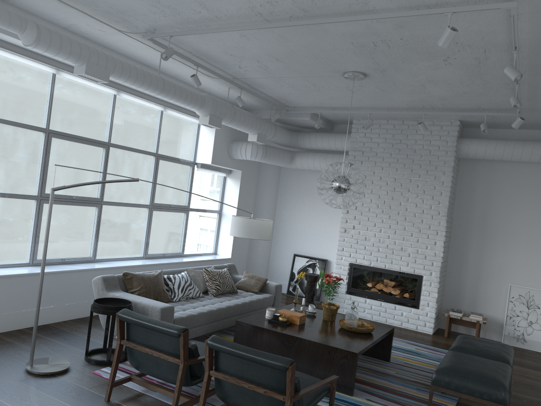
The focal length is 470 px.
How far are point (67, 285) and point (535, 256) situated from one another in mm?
6443

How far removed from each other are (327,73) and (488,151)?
3011mm

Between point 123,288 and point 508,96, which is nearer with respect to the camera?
point 123,288

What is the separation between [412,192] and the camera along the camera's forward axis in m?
7.23

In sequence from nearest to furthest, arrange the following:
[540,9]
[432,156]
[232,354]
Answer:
[232,354], [540,9], [432,156]

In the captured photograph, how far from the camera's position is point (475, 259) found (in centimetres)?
730

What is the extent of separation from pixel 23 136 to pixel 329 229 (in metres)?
15.0

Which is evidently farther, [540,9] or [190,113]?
[190,113]

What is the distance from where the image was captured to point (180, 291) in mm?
5414

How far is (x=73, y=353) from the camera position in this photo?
4438 mm

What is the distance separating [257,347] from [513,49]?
3.54 metres

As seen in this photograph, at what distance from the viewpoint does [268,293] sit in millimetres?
6494

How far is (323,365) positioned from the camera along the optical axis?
14.3 feet

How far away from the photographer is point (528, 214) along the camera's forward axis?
22.9 ft

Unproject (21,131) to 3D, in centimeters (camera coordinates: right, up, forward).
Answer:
(-995, 284, 1871)

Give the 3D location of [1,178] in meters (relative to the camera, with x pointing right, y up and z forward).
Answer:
(-10.19, 0.91, 17.73)

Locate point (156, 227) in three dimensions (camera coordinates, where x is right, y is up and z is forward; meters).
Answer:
(-6.45, -1.39, 26.54)

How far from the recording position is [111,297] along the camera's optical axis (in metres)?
4.57

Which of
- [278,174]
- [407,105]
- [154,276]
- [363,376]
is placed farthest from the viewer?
[278,174]

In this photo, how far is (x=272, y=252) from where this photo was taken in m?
9.00

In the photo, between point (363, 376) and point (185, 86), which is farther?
point (185, 86)

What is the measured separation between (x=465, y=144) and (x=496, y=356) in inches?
139

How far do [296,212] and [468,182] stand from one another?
304 cm
